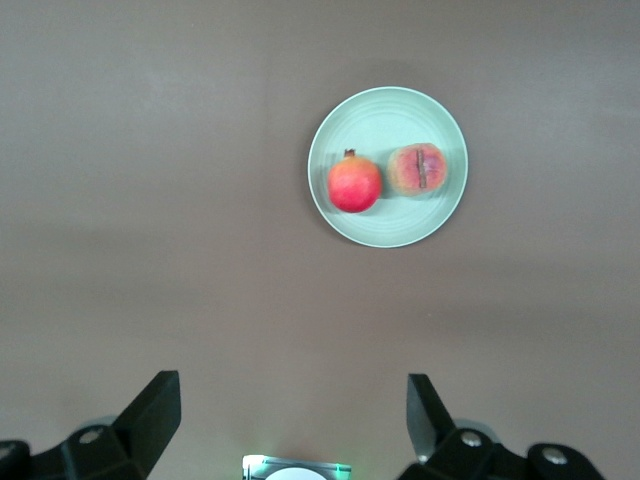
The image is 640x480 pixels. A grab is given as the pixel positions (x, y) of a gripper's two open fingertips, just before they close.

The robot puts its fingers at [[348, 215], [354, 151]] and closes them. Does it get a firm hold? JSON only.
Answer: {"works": true}

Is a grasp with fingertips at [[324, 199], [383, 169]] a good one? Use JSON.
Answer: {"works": true}

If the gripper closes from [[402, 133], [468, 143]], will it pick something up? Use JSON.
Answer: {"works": false, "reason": "slips"}

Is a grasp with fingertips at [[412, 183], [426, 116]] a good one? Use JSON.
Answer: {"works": false, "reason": "finger_hits_object"}

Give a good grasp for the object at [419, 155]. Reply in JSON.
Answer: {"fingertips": [[411, 200], [418, 135]]}

